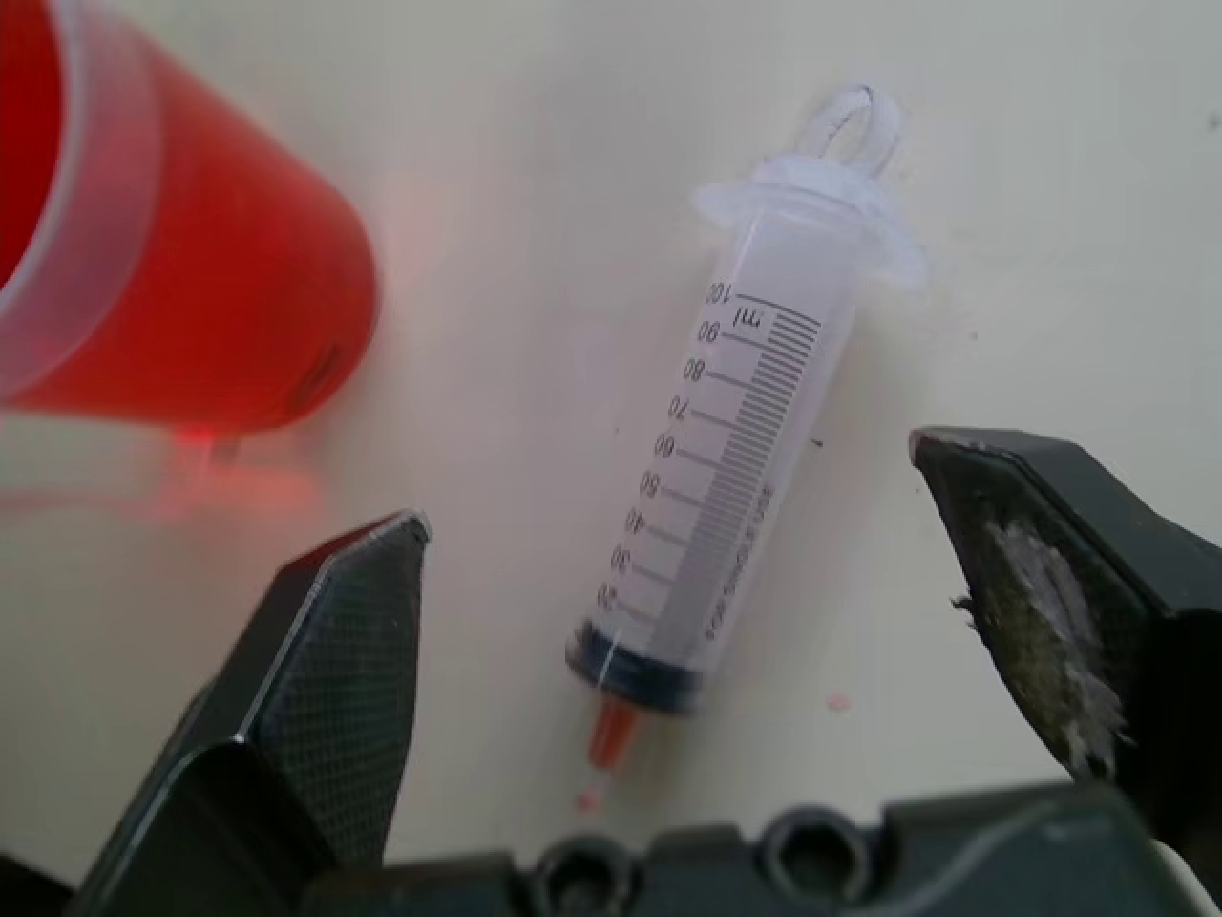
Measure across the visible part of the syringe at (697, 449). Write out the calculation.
True size: about 16.3 cm
Edges: (579, 675), (883, 96)
Size in pixels = sqrt((883 - 579)^2 + (675 - 96)^2) = 654 px
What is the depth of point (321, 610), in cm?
7.2
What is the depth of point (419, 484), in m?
0.20
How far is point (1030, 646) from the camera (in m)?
0.08
